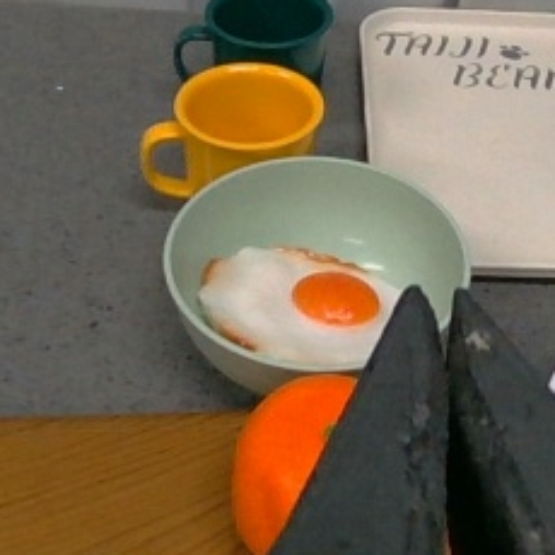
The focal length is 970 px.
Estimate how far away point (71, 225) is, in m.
0.51
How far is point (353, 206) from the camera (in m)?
0.48
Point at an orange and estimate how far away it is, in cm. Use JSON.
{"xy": [283, 435], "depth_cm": 32.3}
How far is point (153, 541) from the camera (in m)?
0.35
